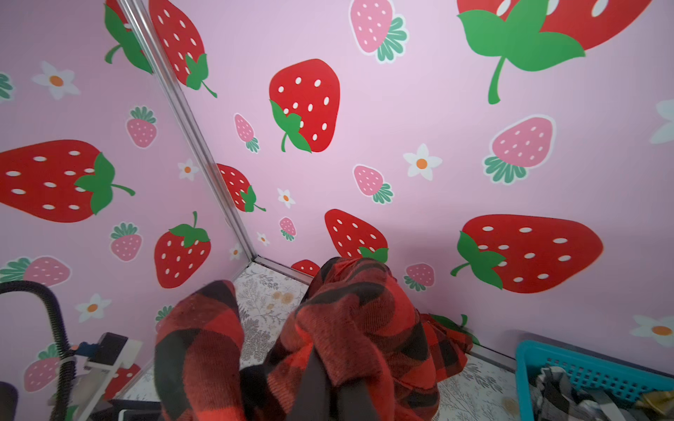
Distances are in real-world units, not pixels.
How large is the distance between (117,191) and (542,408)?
37.45 inches

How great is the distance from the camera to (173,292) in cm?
73.5

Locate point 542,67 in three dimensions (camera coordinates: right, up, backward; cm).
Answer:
(24.5, 15.1, -27.6)

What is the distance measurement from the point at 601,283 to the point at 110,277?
1.006 metres

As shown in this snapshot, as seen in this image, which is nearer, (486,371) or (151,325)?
(486,371)

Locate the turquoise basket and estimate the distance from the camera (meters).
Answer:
(547,353), 0.419 meters

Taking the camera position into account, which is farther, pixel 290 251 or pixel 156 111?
pixel 290 251

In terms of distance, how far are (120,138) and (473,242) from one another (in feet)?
2.702

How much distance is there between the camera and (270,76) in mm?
482

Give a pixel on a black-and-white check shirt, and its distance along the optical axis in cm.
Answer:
[554,386], 40.4 cm

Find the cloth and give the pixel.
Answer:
(350,320)

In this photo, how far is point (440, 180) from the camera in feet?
1.340

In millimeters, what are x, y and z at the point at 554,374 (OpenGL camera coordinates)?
(393, -281, -417)

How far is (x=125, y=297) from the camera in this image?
631 millimetres

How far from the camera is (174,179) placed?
694 mm

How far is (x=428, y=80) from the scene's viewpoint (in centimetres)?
34.1

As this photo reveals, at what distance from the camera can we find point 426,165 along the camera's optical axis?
406 millimetres

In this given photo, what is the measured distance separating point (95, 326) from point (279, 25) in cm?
78.0

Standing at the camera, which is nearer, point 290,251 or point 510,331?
point 510,331

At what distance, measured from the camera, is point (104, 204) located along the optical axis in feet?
1.869
